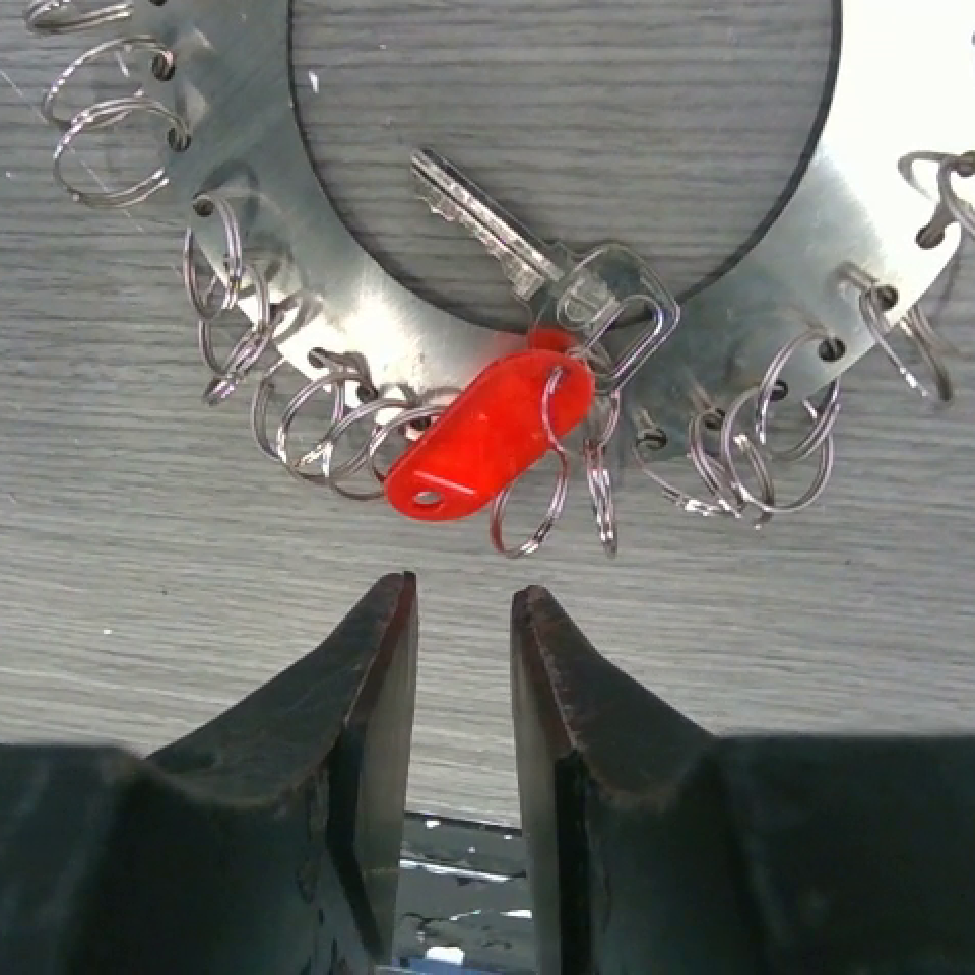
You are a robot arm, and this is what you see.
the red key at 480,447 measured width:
2 centimetres.
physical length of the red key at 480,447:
4 centimetres.
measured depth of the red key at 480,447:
16 centimetres.
